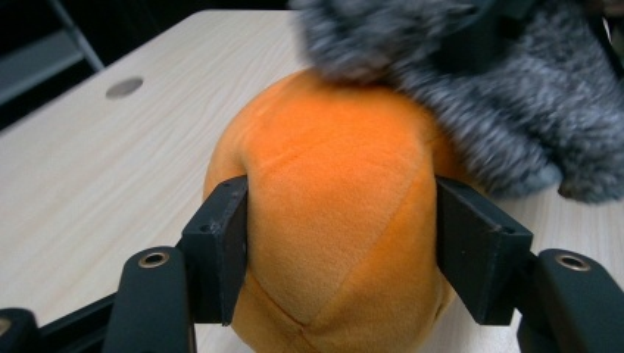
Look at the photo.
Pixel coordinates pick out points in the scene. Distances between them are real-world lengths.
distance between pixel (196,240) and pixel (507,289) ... 67 millimeters
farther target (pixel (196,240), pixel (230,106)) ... pixel (230,106)
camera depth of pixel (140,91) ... 400 millimeters
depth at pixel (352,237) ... 74 millimeters
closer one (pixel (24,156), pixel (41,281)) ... pixel (41,281)
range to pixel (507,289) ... 69 millimeters
